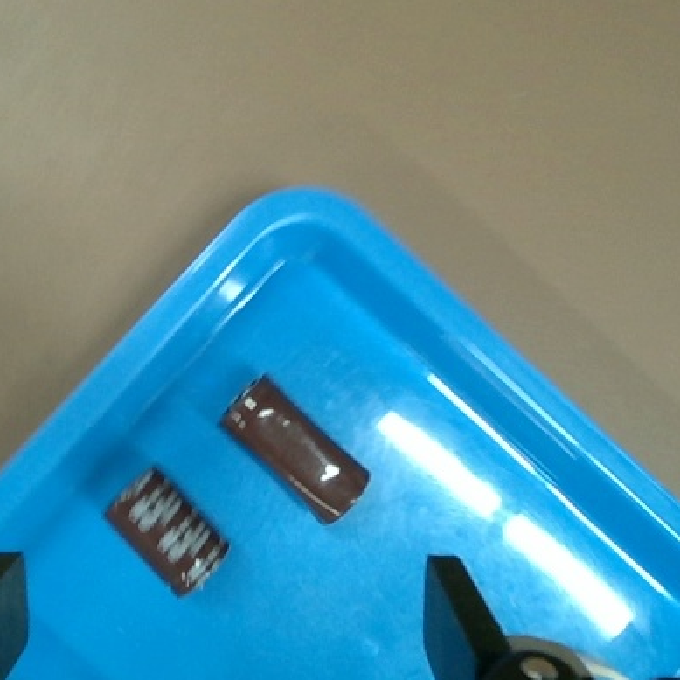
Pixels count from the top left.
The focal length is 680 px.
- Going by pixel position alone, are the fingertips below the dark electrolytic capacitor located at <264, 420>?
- Yes.
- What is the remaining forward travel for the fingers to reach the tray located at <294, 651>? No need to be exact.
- Roughly 5 in.
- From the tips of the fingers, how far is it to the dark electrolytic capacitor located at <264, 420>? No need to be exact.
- It measures 4 in.
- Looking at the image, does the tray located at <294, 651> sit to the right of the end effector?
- Yes.
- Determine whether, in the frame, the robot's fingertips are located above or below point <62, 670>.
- The robot's fingertips appear above point <62, 670> in the frame.
